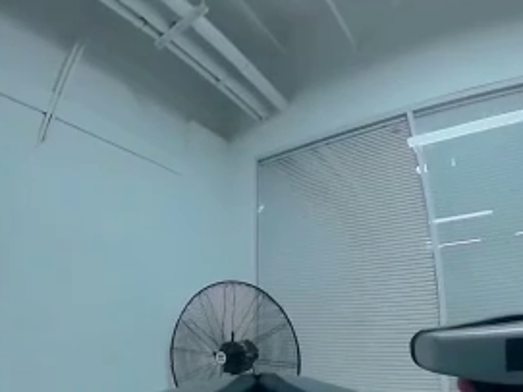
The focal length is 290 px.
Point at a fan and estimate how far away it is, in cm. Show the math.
Location: (232, 329)
Opposite edges: (171, 336), (290, 324)
Span in pixels = sqrt((290 - 171)^2 + (336 - 324)^2) = 120 px
Real span ≈ 64.6 cm
Depth = focal length * real span / span in pixels = 290 * 64.6 / 120 = 156.1 cm
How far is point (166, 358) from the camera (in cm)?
165.0
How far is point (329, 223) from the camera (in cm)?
180.3
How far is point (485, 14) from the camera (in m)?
1.410
